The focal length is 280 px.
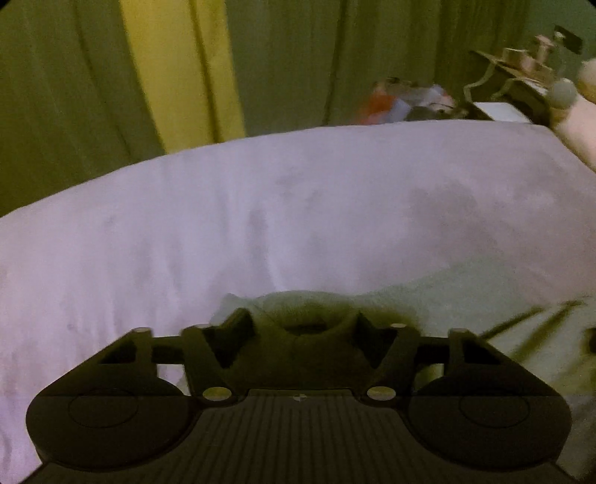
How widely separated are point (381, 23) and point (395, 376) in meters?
1.20

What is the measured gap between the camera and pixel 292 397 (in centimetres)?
6.1

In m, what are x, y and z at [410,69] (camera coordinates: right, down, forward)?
(0.488, -0.786, 0.974)

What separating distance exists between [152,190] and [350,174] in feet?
0.84

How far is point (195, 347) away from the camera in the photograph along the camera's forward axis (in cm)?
8.5

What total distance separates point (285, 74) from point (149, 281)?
96.3 cm

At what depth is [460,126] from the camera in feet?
1.43

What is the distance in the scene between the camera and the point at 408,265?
10.48 inches

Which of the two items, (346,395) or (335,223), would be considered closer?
(346,395)

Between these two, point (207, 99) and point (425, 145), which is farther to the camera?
point (207, 99)

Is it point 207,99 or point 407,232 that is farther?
point 207,99

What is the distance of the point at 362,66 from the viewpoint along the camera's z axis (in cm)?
94.1

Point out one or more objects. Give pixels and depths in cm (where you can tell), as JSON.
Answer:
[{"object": "lavender bed sheet", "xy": [261, 205], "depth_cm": 31.5}, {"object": "cluttered stand", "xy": [522, 63]}, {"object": "pants", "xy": [428, 298]}]

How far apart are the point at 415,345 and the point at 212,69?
1.05 metres

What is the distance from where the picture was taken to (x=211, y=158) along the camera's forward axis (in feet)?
1.18

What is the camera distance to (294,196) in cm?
32.2

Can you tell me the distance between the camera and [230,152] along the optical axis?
0.37m

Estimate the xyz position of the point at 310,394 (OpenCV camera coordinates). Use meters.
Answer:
(0.003, 0.036, 0.062)
